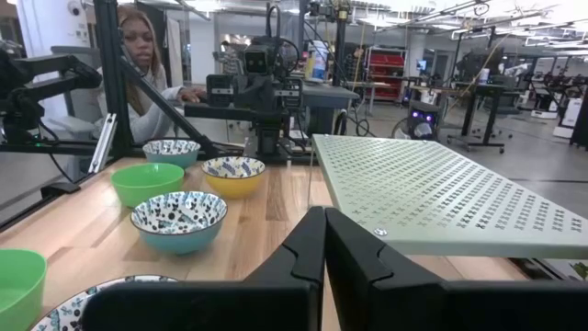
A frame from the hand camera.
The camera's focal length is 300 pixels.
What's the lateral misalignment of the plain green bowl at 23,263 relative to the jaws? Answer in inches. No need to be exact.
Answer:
Left by 11 in
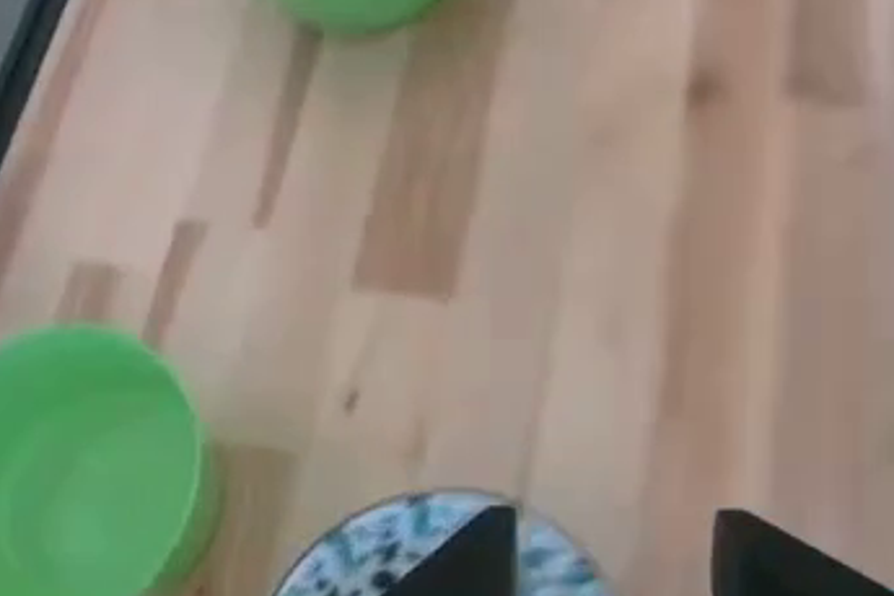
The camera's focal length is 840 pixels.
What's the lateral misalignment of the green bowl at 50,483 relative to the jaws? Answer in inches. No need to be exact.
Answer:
Left by 8 in
